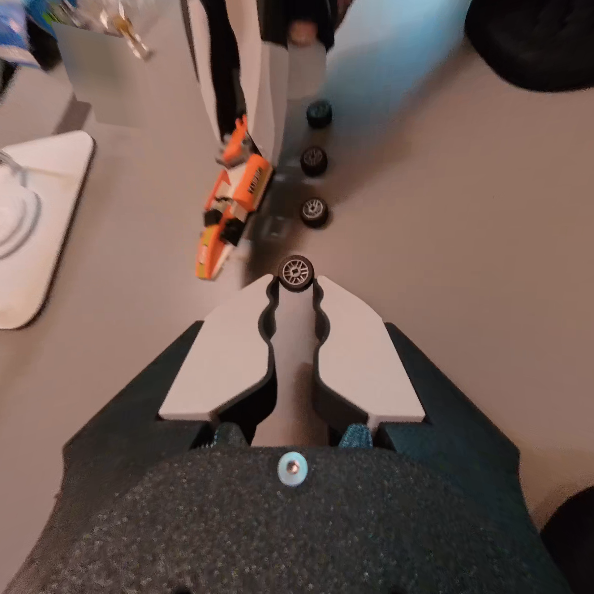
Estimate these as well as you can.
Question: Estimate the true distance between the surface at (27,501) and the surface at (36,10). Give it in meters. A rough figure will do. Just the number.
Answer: 0.55

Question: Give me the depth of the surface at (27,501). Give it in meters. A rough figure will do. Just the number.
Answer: 0.18

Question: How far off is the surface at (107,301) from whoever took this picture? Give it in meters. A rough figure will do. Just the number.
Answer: 0.22

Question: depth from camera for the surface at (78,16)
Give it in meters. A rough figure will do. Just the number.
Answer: 0.34

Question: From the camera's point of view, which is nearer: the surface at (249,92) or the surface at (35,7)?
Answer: surface at (249,92)

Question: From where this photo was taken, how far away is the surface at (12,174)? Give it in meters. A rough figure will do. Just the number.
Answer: 0.29

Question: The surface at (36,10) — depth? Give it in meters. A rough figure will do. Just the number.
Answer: 0.32

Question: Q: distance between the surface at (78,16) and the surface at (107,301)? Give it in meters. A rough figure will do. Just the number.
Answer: 0.42

